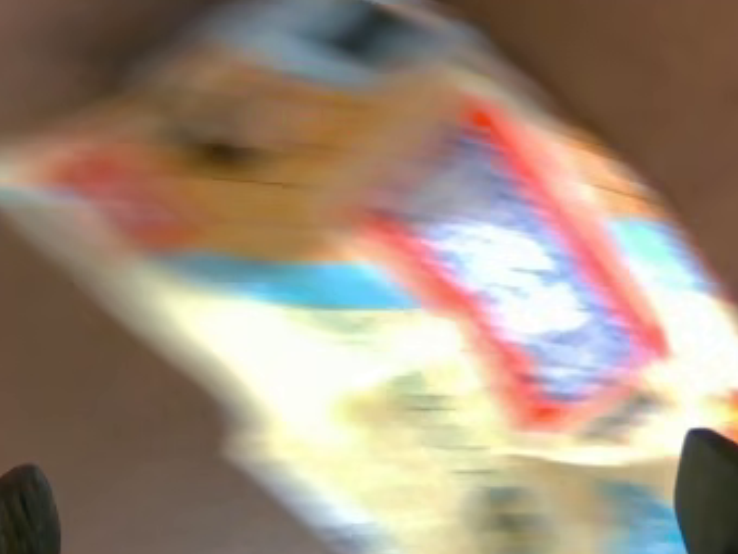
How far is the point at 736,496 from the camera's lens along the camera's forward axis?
82 mm

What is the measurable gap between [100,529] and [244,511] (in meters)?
0.043

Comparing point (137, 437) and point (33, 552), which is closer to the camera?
point (33, 552)

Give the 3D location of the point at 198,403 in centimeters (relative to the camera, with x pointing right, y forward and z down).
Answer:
(-5.0, 20.7, 3.7)

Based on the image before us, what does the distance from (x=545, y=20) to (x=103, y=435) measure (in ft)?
0.595

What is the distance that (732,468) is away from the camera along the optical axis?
0.275ft

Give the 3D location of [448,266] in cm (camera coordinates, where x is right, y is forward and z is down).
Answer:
(1.9, 16.8, -0.3)

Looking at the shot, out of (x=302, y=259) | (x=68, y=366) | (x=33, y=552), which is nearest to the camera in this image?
(x=33, y=552)

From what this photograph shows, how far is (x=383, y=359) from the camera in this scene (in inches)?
6.75

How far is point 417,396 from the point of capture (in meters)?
0.175

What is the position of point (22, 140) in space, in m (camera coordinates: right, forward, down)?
(-0.104, 0.207, -0.041)

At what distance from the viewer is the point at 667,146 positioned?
0.697ft

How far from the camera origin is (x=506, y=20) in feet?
0.693

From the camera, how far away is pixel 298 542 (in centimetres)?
20.8

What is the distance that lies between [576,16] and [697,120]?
48 mm

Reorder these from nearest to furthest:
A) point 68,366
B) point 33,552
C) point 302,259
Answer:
point 33,552, point 302,259, point 68,366

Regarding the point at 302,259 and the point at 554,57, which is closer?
the point at 302,259

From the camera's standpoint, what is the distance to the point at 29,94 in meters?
0.207

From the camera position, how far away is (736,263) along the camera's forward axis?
0.698 ft

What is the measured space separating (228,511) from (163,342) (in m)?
0.053

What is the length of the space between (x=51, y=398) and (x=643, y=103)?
0.198 metres

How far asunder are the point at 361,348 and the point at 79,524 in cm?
10.6

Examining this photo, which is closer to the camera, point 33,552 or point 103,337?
point 33,552
